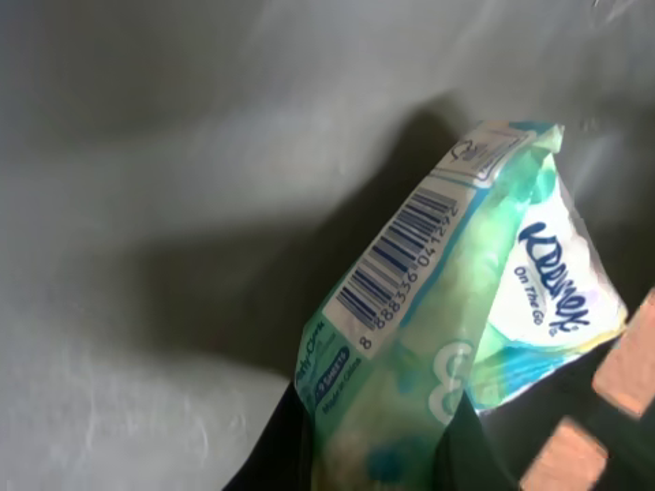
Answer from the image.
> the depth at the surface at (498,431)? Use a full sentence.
The camera is separated from the surface at (498,431) by 4.2 inches.
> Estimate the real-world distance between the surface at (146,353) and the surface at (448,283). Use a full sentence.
The segment joining the surface at (146,353) and the surface at (448,283) has a length of 2.6 inches.
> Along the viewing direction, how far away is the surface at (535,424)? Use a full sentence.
Relative to the camera, the surface at (535,424) sits at a depth of 4.0 inches.
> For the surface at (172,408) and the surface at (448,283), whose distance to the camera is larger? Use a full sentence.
Of the two, the surface at (172,408) and the surface at (448,283), the farther is the surface at (172,408).
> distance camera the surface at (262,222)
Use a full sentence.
The image puts the surface at (262,222) at a depth of 3.6 inches.
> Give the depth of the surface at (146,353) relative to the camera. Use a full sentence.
The distance between the camera and the surface at (146,353) comes out to 3.8 inches.
